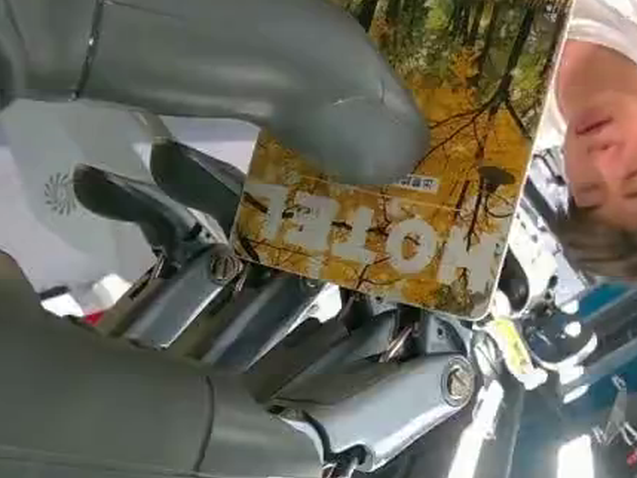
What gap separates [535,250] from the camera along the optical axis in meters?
2.015

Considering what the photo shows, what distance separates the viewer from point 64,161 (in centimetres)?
151.9

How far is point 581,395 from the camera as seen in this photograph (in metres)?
3.955

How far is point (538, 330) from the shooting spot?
6.938 ft

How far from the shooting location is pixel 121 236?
1.493 m

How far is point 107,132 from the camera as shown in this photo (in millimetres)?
1669
